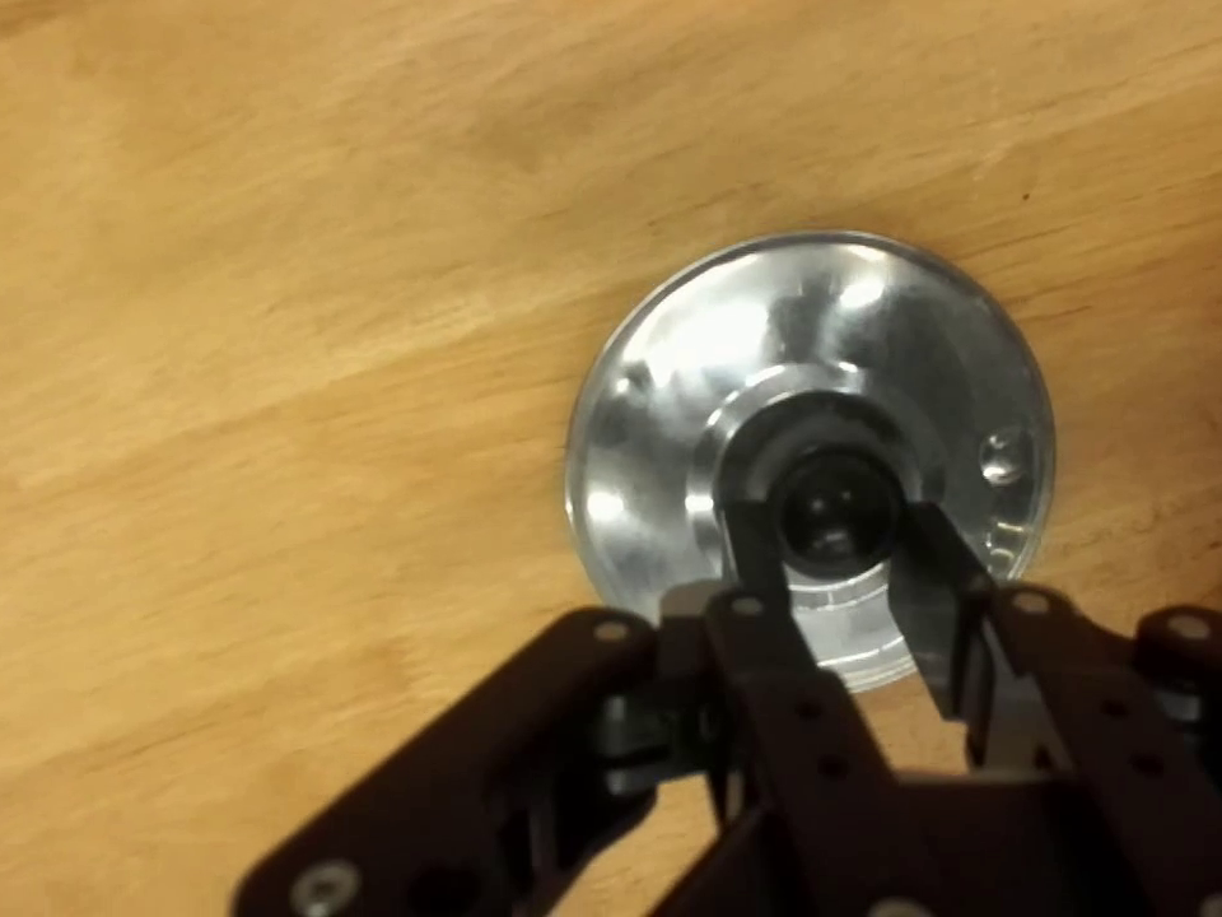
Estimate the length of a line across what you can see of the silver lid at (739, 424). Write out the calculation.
True size ≈ 9.1 cm
Edge pixels: (567, 444), (1044, 389)
Size in pixels = sqrt((1044 - 567)^2 + (444 - 389)^2) = 480 px
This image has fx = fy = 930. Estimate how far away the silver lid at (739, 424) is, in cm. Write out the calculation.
Depth = focal length * true size / size in pixels = 930 * 9.1 / 480 = 17.6 cm
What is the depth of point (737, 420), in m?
0.176
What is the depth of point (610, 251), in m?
0.180
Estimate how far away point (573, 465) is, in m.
0.184
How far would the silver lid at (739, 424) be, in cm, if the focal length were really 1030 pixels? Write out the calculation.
Depth = focal length * true size / size in pixels = 1030 * 9.1 / 480 = 19.5 cm
